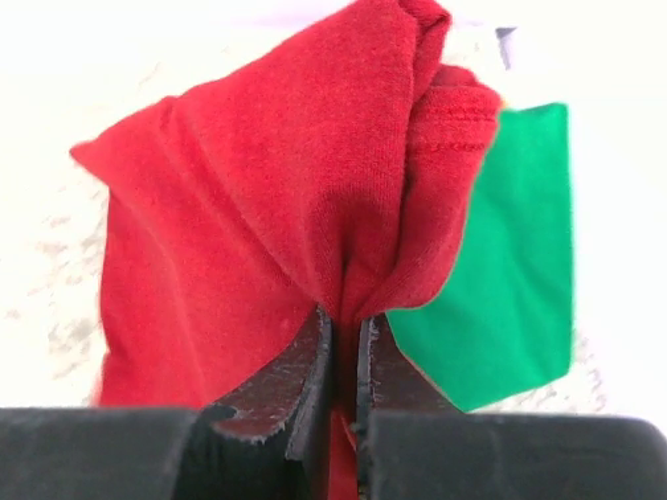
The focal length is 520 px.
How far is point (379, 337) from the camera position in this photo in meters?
0.11

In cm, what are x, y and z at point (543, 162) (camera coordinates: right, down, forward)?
(13.7, -5.7, 33.0)

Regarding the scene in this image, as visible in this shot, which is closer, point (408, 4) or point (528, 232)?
point (408, 4)

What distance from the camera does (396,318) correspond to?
0.990ft

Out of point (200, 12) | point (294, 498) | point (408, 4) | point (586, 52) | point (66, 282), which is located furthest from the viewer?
point (586, 52)

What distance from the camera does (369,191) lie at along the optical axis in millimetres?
128

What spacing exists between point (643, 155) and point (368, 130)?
0.37 m

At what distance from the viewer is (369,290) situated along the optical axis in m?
0.13

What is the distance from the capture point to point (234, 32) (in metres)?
0.39

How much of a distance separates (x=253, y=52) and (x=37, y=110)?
15.0 cm

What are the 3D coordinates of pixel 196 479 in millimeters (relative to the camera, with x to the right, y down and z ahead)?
(-10, 16, 37)

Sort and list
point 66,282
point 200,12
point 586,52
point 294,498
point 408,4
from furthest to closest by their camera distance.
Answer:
point 586,52, point 200,12, point 66,282, point 408,4, point 294,498

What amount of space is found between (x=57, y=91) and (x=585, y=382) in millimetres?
465

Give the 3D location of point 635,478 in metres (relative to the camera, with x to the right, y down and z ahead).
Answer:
(0.018, 0.014, 0.030)

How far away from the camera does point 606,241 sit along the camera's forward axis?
0.45 meters

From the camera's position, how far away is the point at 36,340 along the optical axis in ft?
1.02

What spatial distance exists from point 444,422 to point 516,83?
0.54m

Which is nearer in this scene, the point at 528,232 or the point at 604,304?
the point at 528,232

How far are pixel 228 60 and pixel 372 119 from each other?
0.29 meters

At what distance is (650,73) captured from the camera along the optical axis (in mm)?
385

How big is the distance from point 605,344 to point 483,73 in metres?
0.27

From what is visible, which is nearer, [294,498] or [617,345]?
[294,498]

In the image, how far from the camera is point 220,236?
0.17 m
